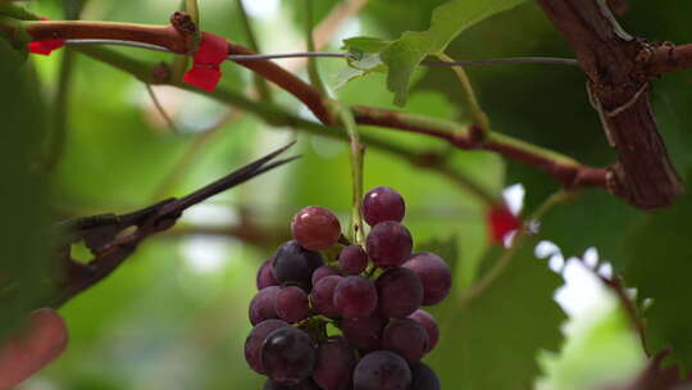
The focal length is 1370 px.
From the viewpoint, the brown vine branch near (318,99) is farther than the single purple grape near (288,356) by approximately 11.6 centimetres.
From the look of it, the spot at (392,232) is 45.6 centimetres from the camera.
From the lens, the spot at (48,320) is about 48.7 centimetres away.
From the viewpoint of this photo, the spot at (117,254) is 50.7 centimetres away.
